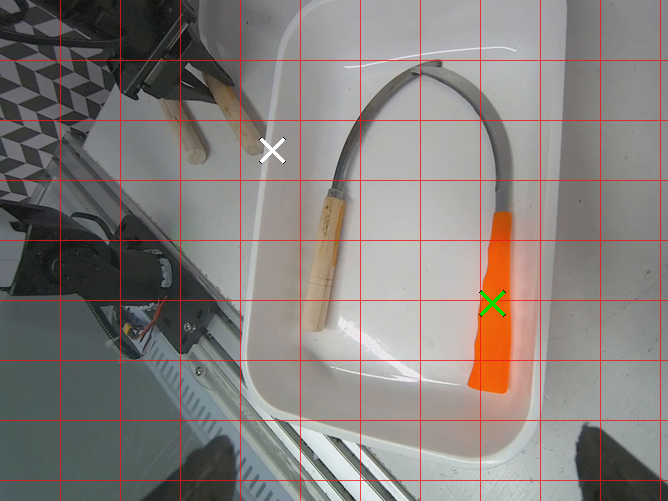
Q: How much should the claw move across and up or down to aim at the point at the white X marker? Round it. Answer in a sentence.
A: That's 10 centimetres left and 3 centimetres up.
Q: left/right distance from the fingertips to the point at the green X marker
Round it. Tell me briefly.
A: Close to 10 centimetres right.
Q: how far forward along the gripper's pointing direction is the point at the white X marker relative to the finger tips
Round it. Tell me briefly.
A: 25 centimetres forward.
